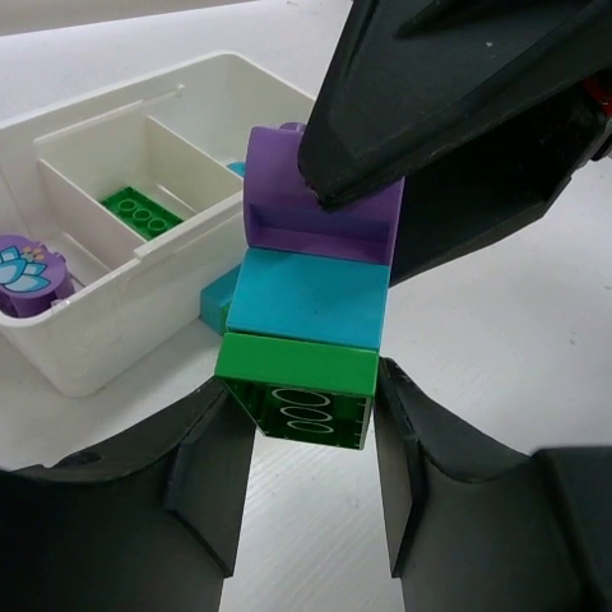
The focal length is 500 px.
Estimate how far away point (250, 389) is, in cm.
11.0
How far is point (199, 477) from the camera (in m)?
0.080
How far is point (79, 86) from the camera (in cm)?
49.3
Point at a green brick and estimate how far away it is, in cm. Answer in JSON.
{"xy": [306, 392], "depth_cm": 10.3}
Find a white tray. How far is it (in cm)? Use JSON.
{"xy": [162, 134], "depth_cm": 36.6}
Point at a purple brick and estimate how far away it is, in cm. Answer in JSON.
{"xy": [286, 219], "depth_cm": 10.8}
